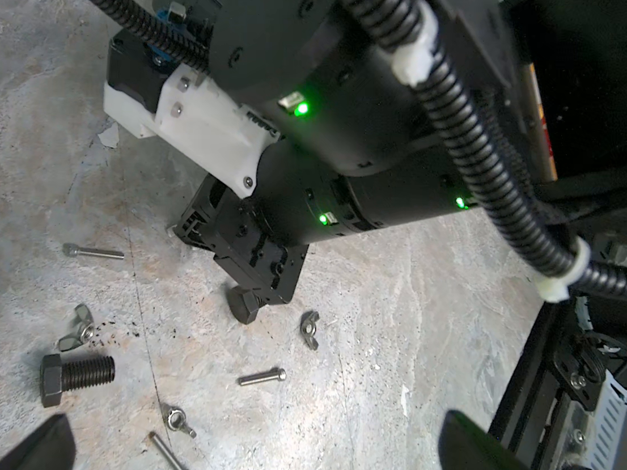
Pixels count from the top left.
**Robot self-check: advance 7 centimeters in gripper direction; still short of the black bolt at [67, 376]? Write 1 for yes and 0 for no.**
1

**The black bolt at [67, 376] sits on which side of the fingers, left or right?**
Left.

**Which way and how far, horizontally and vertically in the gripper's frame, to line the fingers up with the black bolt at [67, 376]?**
Left: 11.3 centimeters, then down: 9.7 centimeters.

